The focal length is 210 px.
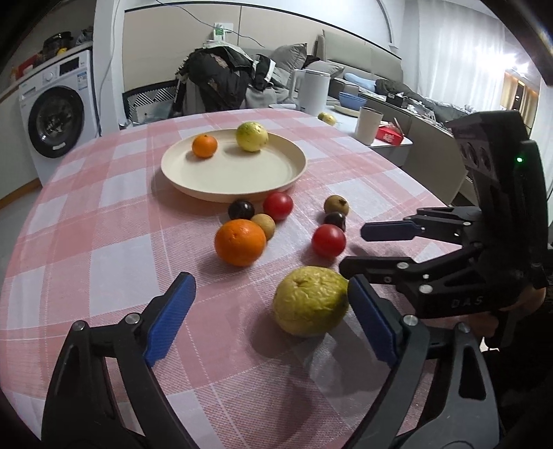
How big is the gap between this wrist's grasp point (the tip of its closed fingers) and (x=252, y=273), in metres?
0.079

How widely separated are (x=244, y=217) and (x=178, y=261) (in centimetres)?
8.9

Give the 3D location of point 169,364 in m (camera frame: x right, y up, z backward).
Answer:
(-0.081, -0.118, -0.125)

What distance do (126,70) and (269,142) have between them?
207.4cm

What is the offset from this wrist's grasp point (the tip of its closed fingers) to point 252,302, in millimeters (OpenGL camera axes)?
(-16, -42, -51)

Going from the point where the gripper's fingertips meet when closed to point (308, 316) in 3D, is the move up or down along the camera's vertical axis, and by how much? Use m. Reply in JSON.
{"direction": "down", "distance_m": 0.029}

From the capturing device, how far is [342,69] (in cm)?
163.9

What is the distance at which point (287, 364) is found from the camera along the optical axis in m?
0.139

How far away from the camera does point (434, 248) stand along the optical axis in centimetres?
25.1

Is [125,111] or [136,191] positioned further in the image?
[125,111]

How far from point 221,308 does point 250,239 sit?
0.068m

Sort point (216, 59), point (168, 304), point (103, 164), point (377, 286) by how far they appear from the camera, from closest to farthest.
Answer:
point (168, 304) → point (377, 286) → point (103, 164) → point (216, 59)

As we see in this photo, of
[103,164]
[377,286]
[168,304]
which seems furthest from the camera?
[103,164]

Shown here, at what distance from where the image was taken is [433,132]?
0.998 meters

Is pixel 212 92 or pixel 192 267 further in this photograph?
pixel 212 92

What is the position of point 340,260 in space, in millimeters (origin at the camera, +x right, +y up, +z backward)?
(77, -48, -225)

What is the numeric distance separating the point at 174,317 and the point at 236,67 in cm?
161.3

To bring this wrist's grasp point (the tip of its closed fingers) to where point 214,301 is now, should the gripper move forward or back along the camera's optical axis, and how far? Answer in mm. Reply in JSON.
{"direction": "forward", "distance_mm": 46}

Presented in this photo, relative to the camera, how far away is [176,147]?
0.343 metres

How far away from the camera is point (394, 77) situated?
2724 millimetres

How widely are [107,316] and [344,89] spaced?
7.228 ft

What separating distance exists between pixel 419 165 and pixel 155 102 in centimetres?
239.5

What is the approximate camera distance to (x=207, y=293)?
182 mm

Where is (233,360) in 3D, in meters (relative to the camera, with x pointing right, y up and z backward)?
(-0.029, -0.113, -0.138)

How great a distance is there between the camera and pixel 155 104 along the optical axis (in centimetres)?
171.8

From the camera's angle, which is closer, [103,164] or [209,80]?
[103,164]

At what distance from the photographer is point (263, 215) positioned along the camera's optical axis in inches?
9.13
